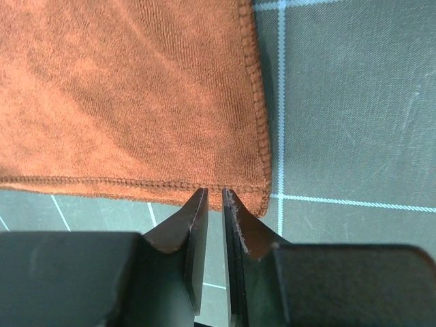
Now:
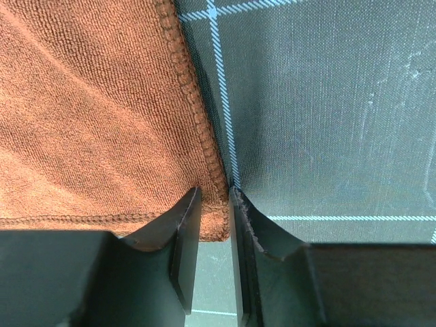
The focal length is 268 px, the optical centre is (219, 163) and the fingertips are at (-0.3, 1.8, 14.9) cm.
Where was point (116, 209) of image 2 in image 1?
[168, 176]
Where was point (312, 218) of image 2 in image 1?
[347, 202]
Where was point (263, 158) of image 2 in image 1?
[308, 139]
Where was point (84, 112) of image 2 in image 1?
[157, 85]
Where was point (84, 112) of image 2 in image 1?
[157, 84]
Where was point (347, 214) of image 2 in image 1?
[382, 201]
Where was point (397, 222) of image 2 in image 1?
[431, 214]
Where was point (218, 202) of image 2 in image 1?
[262, 180]
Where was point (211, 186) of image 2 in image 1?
[258, 162]
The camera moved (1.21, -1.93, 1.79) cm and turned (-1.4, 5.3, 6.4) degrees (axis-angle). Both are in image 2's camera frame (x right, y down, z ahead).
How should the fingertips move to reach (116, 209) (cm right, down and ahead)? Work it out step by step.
Match in image 1: (168, 176)
Lens distortion: small
With the camera's turn undone = (168, 176) rotated by (1.4, -5.3, -6.4) degrees = (143, 177)
Parallax in y = 177 - 209 = -32 px
Pixels from centre = 177 - 163 = 14 px
Depth = (focal length × move down - pixels from centre × move ahead) / parallax = (268 × (-1.93) - 14 × 1.79) / (-32) = (-517.24 - 25.06) / (-32) = -542.3 / (-32) = 16.9 cm
Right of the camera = (x - centre x) × depth / focal length = (116 - 219) × 16.9 / 268 = -6.5 cm
Down from the camera = (y - centre y) × depth / focal length = (209 - 163) × 16.9 / 268 = 2.9 cm
From the fingertips = (right, down, depth) - fingertips = (-6.5, 2.9, 16.9) - (-0.3, 1.8, 14.9) = (-6.2, 1.1, 2.0) cm
Between the fingers? no
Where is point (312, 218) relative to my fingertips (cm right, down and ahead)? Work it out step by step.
Match in image 1: (347, 202)
Lens distortion: small
With the camera's turn undone = (347, 202) rotated by (1.4, -5.3, -6.4) degrees = (321, 181)
Parallax in y = 181 - 218 = -37 px
Pixels from centre = 181 - 163 = 18 px
Depth = (focal length × move down - pixels from centre × move ahead) / parallax = (268 × (-1.93) - 18 × 1.79) / (-37) = (-517.24 - 32.22) / (-37) = -549.46 / (-37) = 14.9 cm
Right of the camera = (x - centre x) × depth / focal length = (312 - 219) × 14.9 / 268 = 5.2 cm
Down from the camera = (y - centre y) × depth / focal length = (218 - 163) × 14.9 / 268 = 3.1 cm
From the fingertips = (right, down, depth) - fingertips = (5.2, 3.1, 14.9) - (-0.3, 1.8, 14.9) = (5.5, 1.3, 0.0) cm
Between the fingers? no
